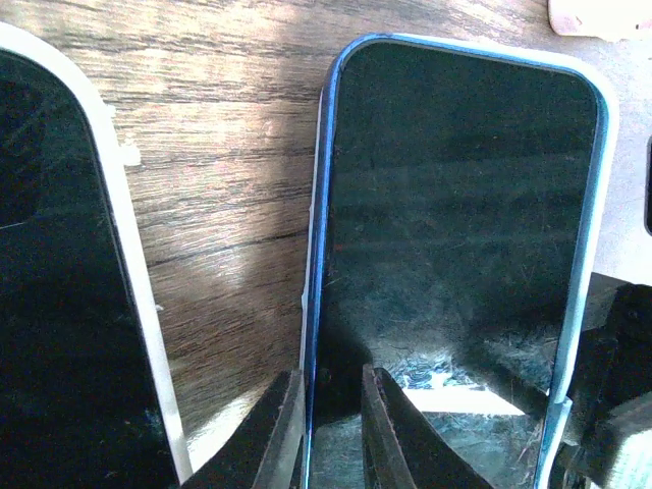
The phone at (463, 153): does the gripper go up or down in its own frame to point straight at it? up
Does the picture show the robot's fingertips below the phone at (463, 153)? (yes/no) yes
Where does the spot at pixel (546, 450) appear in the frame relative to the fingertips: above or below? below
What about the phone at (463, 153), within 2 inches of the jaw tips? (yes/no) no
